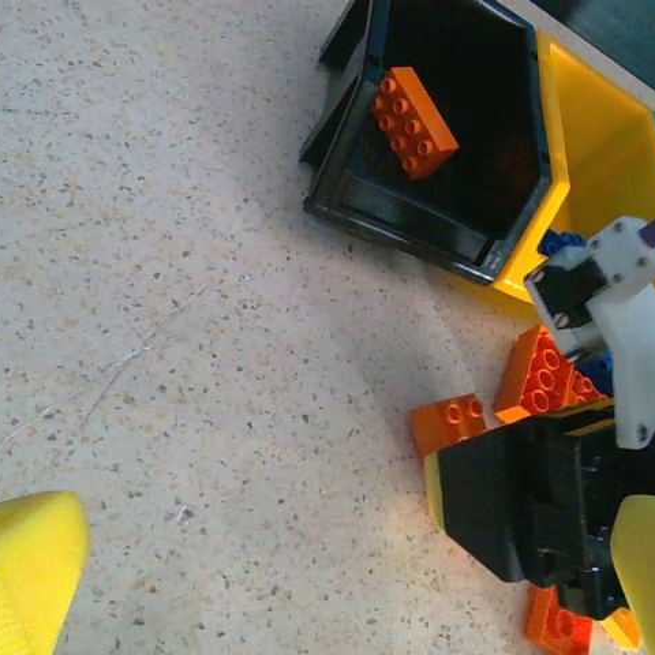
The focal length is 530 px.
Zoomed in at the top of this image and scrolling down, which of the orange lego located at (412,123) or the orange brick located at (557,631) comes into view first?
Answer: the orange lego
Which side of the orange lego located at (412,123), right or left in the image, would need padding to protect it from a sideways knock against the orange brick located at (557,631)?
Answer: right
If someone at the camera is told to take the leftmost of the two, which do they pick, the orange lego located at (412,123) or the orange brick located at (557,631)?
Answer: the orange lego
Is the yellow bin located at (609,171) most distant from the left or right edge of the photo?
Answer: left
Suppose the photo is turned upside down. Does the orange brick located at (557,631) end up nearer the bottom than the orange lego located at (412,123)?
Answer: no
